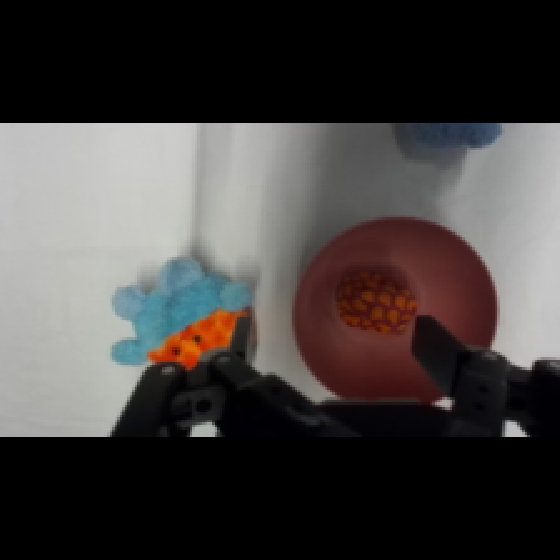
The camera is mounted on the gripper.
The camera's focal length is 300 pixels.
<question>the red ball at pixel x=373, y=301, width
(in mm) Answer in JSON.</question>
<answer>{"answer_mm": 78}</answer>
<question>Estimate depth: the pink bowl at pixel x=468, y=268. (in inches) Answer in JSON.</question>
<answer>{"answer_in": 10.6}</answer>
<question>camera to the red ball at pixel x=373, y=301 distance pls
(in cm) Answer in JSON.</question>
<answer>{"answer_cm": 30.7}</answer>
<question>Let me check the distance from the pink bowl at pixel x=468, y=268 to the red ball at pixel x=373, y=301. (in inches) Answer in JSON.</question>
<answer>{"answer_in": 3.5}</answer>
